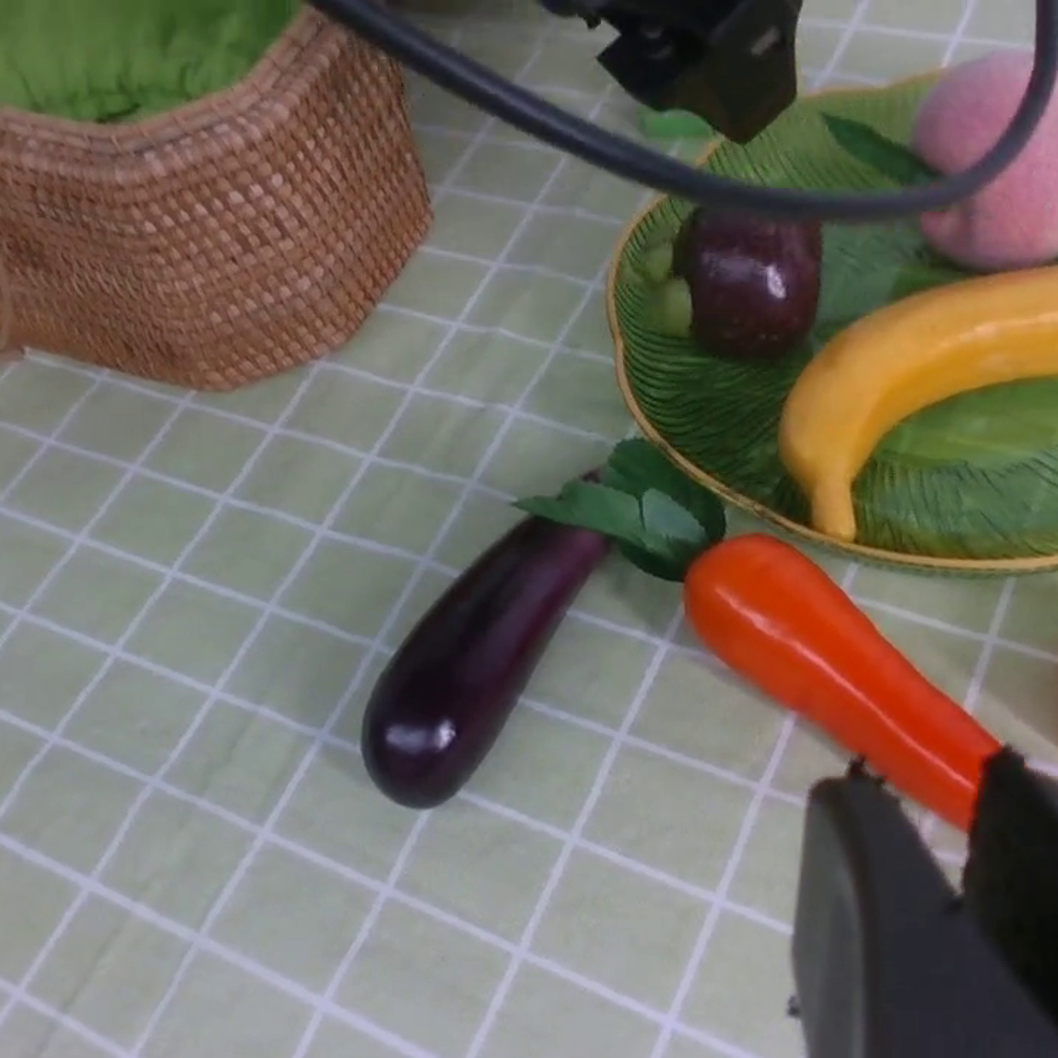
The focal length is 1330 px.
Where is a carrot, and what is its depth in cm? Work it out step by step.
Position in the image: (819, 663)
Edges: (811, 722), (879, 630)
Apparent span = √((879 − 811)² + (722 − 630)²) = 114 px
Physical span ≈ 3.6 cm
Depth = focal length × physical span ÷ apparent span = 1330 × 3.6 ÷ 114 = 42.0 cm
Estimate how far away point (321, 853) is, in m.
0.443
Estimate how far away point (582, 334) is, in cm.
56.4
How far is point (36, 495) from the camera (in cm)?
57.5
